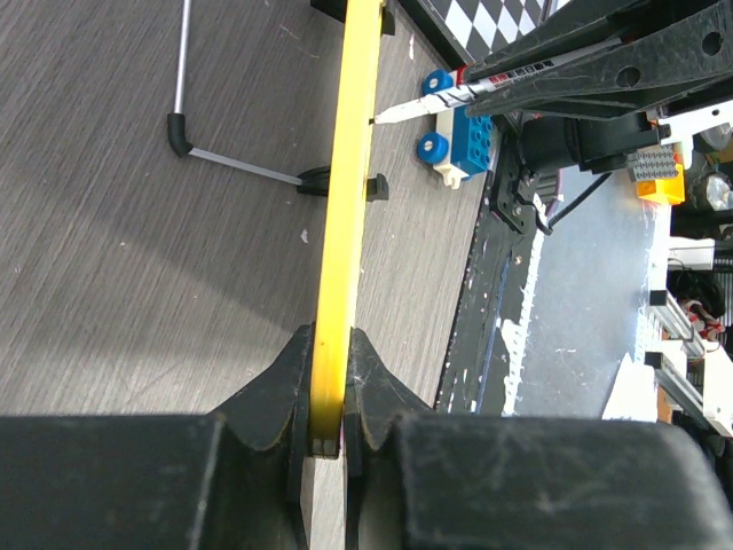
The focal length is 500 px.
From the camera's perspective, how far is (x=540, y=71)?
0.25 m

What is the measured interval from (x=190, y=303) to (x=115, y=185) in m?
0.08

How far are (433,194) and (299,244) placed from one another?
0.17 m

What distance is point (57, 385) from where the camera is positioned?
24.1 cm

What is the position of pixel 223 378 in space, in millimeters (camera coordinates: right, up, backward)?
(-91, -66, -308)

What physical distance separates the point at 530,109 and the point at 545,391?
0.43 m

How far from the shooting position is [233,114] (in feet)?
1.07

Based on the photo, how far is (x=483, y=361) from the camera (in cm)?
51.5

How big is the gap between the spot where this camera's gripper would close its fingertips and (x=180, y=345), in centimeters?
17.4

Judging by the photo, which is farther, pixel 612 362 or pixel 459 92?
pixel 612 362

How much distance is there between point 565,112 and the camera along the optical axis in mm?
260

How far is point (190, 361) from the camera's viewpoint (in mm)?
293

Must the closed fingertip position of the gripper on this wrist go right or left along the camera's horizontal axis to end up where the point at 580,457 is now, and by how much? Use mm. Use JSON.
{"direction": "right", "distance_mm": 27}

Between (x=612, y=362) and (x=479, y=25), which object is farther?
(x=612, y=362)

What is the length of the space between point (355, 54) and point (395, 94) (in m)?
0.36

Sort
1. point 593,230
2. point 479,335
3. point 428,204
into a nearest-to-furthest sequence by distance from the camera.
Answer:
point 428,204
point 479,335
point 593,230

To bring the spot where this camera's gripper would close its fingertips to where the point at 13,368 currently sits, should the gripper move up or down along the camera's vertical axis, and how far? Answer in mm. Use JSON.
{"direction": "down", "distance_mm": 27}

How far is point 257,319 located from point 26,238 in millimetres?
142

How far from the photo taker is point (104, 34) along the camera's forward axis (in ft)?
0.89

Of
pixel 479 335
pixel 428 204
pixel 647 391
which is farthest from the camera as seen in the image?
pixel 647 391

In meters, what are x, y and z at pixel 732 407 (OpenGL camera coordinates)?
(0.699, -0.254, -0.985)

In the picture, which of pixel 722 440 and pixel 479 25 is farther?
pixel 722 440

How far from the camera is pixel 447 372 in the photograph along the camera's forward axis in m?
0.47

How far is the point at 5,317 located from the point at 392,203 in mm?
299

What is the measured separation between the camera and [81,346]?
25.1cm

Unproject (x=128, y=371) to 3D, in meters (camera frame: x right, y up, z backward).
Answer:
(-0.133, -0.054, -0.267)

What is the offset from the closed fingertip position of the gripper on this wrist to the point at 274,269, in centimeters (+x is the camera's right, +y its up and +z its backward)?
(-5.2, 2.2, -19.3)
